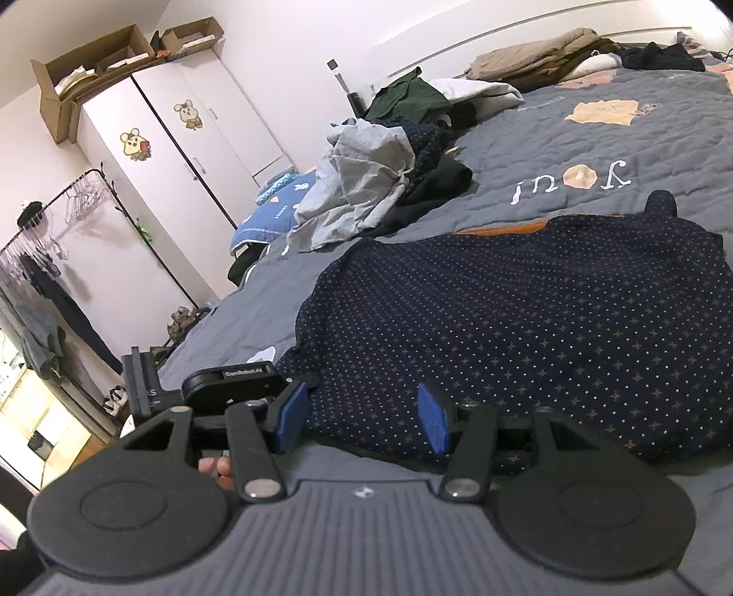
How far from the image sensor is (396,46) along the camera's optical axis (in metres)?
1.426

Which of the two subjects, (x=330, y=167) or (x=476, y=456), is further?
(x=330, y=167)

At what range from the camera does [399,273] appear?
15.40 inches

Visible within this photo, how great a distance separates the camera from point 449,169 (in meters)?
0.557

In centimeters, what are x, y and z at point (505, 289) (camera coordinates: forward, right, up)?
(28.2, 12.5, 1.7)

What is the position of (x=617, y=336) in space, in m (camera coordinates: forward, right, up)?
(0.173, 0.162, -0.018)

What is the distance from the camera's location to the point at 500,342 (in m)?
0.233

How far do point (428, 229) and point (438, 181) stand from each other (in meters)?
0.116

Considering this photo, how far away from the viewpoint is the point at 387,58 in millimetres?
1512

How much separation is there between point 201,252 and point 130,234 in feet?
2.074

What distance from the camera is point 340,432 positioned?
0.868 ft

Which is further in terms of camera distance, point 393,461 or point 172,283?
point 172,283

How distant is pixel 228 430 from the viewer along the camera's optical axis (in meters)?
0.079

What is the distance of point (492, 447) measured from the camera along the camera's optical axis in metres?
0.071

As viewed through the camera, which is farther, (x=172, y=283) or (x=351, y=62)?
(x=172, y=283)

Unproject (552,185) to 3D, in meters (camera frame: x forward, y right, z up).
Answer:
(0.420, 0.277, 0.178)

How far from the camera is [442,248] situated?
39.3 cm

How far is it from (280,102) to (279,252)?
6.242 ft

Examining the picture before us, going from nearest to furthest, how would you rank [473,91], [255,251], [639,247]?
[639,247] < [473,91] < [255,251]

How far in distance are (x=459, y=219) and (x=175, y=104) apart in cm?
224.4

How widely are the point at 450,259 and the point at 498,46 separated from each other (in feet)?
5.001

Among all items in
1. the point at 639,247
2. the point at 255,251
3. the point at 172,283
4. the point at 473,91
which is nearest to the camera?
the point at 639,247

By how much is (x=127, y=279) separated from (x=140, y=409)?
2268mm
